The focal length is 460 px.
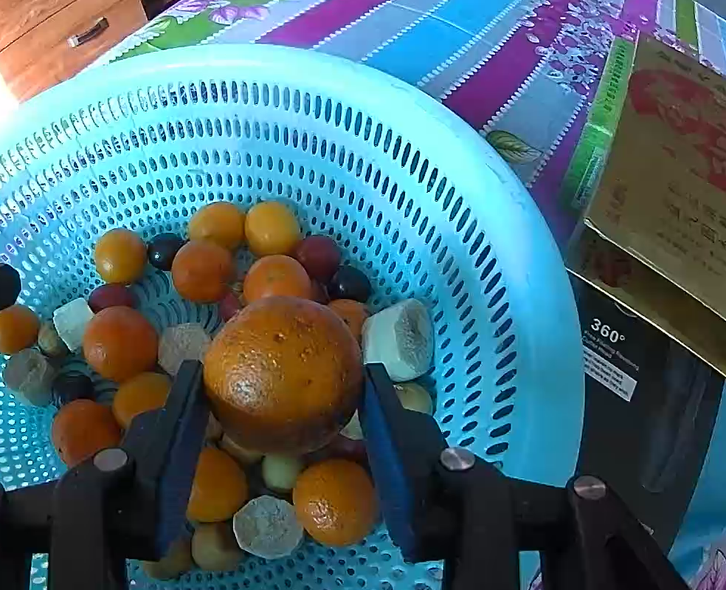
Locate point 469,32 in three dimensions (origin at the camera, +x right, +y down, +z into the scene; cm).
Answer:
(12.7, -27.8, 42.4)

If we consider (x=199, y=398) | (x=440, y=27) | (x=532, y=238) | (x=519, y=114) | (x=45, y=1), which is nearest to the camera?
(x=199, y=398)

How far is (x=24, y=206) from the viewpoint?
0.227 metres

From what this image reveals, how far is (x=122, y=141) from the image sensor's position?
0.247 meters

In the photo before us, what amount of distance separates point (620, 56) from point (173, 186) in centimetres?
36.8

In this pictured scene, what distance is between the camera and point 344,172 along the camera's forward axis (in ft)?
0.832

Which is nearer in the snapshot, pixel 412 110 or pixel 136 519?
pixel 136 519

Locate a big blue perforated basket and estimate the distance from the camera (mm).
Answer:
(470, 240), 195 mm

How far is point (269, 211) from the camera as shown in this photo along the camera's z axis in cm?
26.7

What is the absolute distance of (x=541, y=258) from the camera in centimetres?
16.3

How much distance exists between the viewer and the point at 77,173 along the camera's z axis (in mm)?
243

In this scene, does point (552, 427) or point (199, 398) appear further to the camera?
point (552, 427)

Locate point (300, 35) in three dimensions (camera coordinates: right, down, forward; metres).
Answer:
(-0.056, -0.268, 0.413)

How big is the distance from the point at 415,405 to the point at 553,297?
0.085 metres

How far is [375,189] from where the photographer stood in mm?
245

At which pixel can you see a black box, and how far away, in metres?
(632,396), 0.164 metres

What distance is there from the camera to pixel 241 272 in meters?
0.264

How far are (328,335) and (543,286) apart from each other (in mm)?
94
